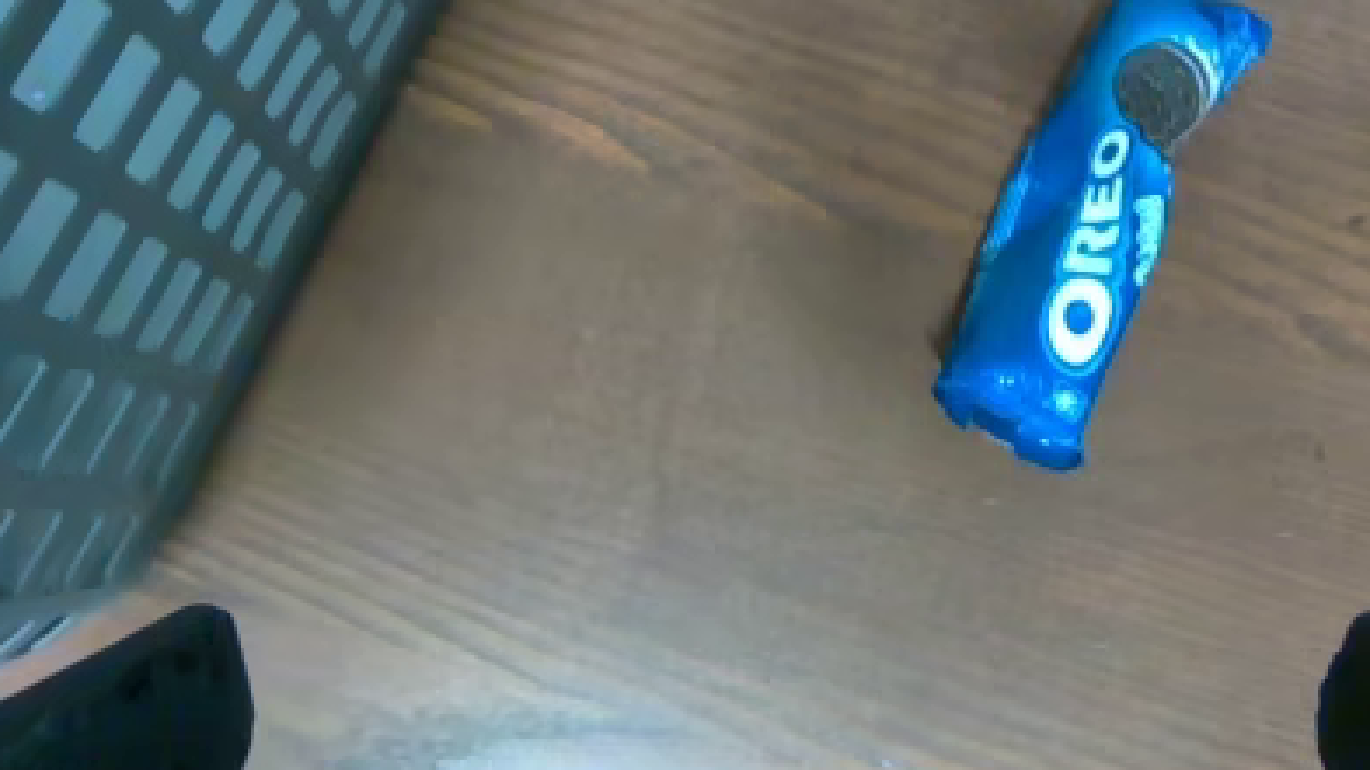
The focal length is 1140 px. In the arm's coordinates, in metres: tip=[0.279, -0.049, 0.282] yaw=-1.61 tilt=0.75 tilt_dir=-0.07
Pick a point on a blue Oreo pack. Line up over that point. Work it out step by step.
Blue Oreo pack: at (1075, 235)
Where the gripper would land: (743, 628)
Error right in the picture ≈ 0.110 m
Error up in the picture ≈ 0.129 m
Picture right, in the arm's axes = (cos(yaw), sin(yaw)) = (cos(-1.61), sin(-1.61)) = (-0.039, -0.999)
Picture up, in the arm's axes = (-sin(yaw), cos(yaw)) = (0.999, -0.039)
Move = error right × picture right + error up × picture up = 0.110 × (-0.039, -0.999) + 0.129 × (0.999, -0.039) = (0.125, -0.115) m
New position = tip + move = (0.279, -0.049) + (0.125, -0.115) = (0.404, -0.164) m
Distance to move = √(0.125² + (-0.115)²) = 0.170 m
Lined up already (within 0.02 m)? 0.170 ≥ 0.02, so no
